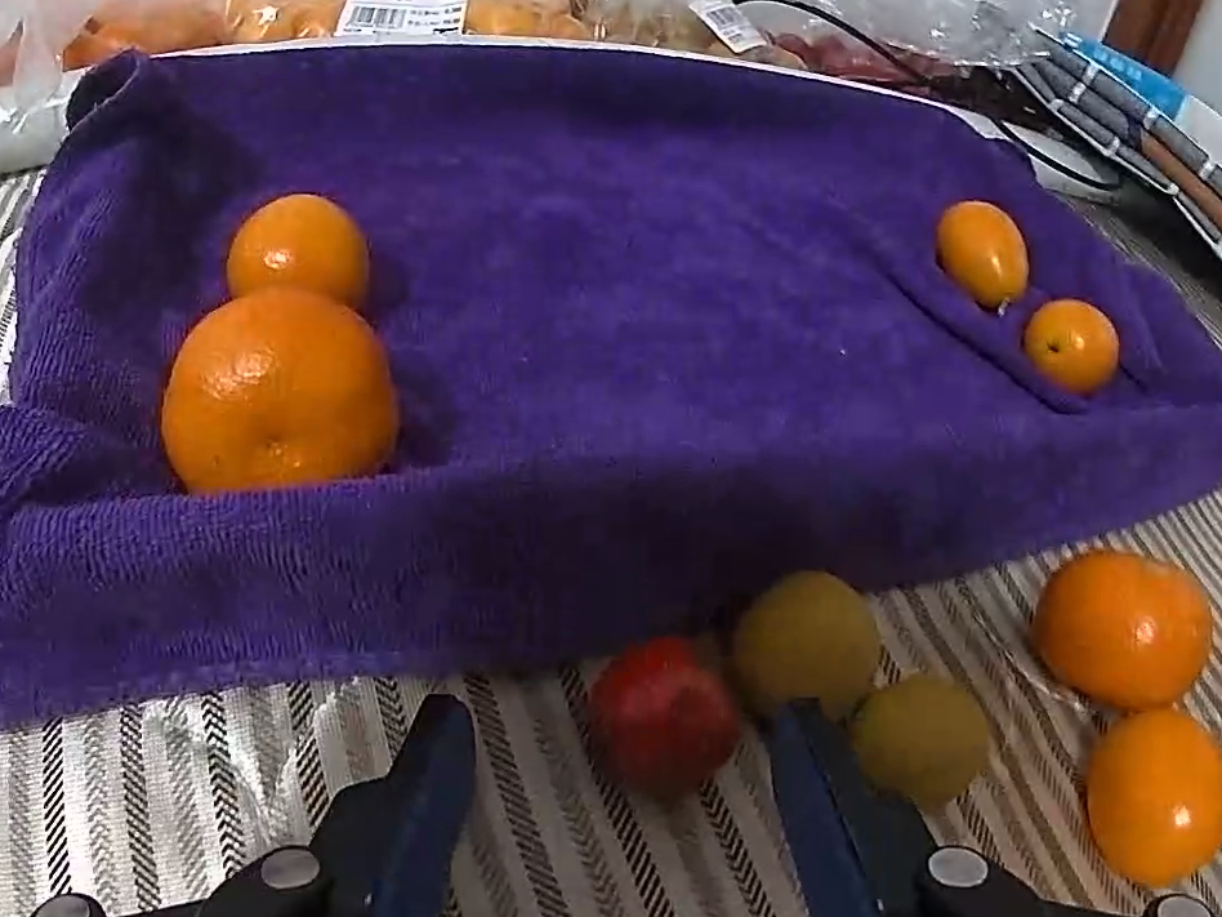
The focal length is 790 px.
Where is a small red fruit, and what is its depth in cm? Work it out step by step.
Position in the image: (667, 728)
Edges: (611, 663), (707, 776)
Size in the image = sqrt((707 - 611)^2 + (776 - 663)^2) = 148 px
True size: about 2.3 cm
Depth = focal length * true size / size in the image = 790 * 2.3 / 148 = 12.3 cm
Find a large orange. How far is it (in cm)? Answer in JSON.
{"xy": [280, 391], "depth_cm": 11.4}
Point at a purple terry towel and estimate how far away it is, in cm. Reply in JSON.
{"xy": [687, 361], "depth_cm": 19.0}
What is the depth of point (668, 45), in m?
0.315
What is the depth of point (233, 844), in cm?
10.4
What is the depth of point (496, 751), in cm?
12.5
